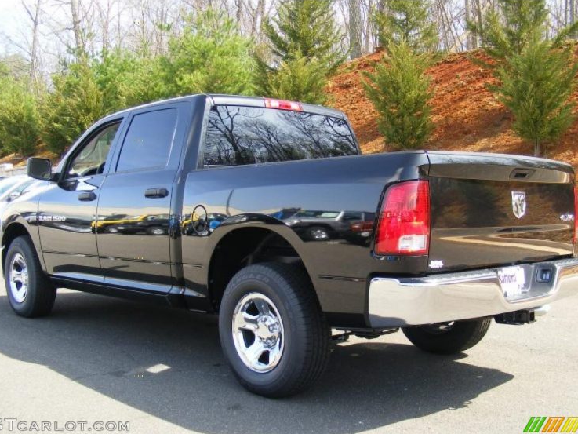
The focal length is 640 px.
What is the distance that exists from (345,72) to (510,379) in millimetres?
18121

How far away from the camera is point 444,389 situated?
426 centimetres

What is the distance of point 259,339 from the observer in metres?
4.03

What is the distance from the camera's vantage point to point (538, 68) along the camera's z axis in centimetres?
1272

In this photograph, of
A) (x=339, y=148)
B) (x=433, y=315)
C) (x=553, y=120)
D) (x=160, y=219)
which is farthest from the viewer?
(x=553, y=120)

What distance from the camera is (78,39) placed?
35.8m

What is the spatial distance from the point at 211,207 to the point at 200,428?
143 centimetres

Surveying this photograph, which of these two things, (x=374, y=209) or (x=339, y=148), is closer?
(x=374, y=209)

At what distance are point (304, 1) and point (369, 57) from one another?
5.82 metres

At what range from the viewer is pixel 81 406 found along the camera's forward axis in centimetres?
398

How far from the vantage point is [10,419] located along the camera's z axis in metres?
3.81

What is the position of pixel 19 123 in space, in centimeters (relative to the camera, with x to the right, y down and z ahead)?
(-1393, -483, 3305)

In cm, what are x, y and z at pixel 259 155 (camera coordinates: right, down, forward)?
(-22, -47, 492)

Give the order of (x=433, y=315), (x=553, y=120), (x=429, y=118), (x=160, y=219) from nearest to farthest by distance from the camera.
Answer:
1. (x=433, y=315)
2. (x=160, y=219)
3. (x=553, y=120)
4. (x=429, y=118)

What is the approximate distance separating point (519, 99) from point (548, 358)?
9.11 meters

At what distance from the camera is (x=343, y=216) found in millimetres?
3538

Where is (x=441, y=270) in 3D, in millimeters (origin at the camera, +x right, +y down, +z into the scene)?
(835, 291, 3475)

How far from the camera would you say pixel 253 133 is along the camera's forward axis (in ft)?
16.3

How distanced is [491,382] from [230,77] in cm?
1620

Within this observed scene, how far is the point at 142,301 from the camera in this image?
4.99m

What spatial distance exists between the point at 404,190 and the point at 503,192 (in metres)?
0.81

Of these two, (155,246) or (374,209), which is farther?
(155,246)

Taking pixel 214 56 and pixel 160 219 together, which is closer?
pixel 160 219
